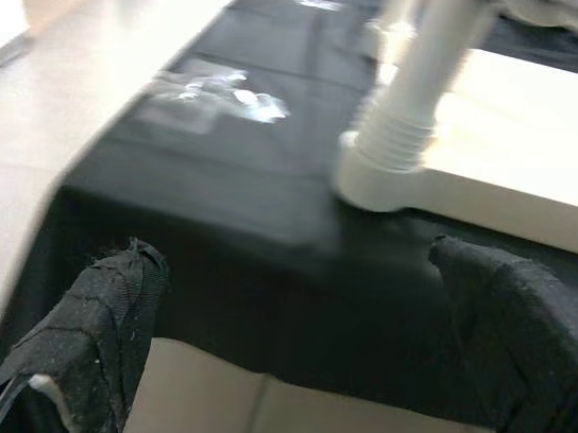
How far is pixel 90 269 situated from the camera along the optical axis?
7.9cm

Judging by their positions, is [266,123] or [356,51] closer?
[266,123]

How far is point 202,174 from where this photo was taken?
0.878 feet

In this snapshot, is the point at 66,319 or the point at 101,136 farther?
the point at 101,136

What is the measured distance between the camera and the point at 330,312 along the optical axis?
0.240m

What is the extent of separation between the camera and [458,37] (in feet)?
0.737

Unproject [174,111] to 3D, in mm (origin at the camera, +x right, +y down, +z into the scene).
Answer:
(-86, -79, 322)

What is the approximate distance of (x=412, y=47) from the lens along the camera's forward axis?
239mm

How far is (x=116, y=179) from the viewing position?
0.247m

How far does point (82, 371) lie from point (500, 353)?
70mm

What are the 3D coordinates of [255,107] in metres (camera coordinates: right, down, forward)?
(-0.027, -0.090, 0.353)

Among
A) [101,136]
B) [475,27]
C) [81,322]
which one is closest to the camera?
[81,322]

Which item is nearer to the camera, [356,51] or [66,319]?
[66,319]

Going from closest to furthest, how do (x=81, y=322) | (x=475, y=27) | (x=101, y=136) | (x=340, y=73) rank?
(x=81, y=322)
(x=475, y=27)
(x=101, y=136)
(x=340, y=73)

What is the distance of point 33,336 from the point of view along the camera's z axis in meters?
0.062

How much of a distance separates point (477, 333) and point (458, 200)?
20.1cm

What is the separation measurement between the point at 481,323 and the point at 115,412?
69 mm

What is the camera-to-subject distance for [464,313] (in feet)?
0.294

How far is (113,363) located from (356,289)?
0.175 metres

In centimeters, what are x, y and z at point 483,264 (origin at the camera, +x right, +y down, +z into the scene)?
(3.8, 1.0, 8.6)

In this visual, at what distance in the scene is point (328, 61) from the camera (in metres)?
0.481

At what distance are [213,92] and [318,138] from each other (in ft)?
0.328

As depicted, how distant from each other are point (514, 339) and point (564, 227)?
0.226m
